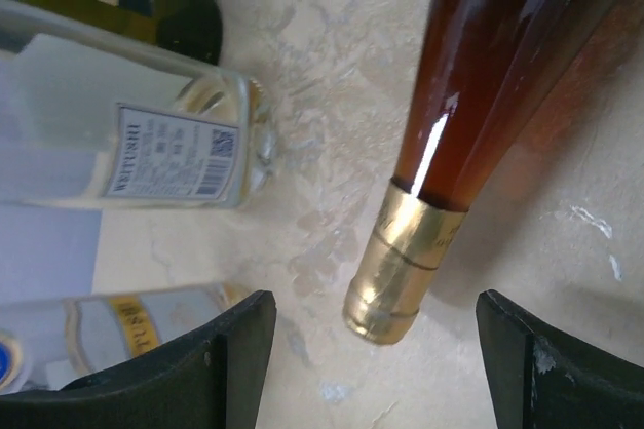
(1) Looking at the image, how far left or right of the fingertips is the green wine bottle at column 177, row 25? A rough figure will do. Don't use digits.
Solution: left one hundred twenty-eight millimetres
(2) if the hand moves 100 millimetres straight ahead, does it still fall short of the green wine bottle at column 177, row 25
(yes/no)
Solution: yes
